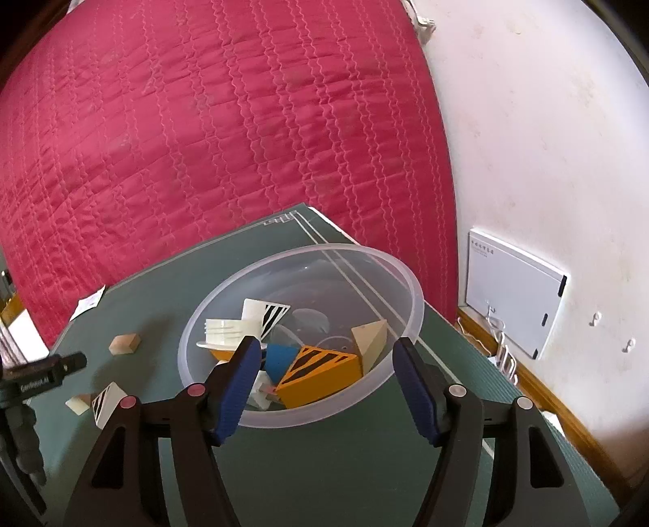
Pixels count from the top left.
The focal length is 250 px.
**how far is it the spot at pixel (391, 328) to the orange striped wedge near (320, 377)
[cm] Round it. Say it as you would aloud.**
nine centimetres

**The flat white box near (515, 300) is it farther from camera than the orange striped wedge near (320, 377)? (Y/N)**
Y

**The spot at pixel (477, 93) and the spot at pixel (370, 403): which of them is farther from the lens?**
the spot at pixel (477, 93)

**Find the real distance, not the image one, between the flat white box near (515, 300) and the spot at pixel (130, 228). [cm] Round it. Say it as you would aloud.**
one hundred seventeen centimetres

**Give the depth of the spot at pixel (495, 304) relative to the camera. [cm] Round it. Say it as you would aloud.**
seventy-four centimetres

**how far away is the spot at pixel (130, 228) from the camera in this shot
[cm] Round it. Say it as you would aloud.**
fifty-two centimetres

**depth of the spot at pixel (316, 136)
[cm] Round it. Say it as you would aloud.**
fifty-seven centimetres

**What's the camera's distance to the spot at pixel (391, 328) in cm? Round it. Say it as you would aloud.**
twenty-one centimetres

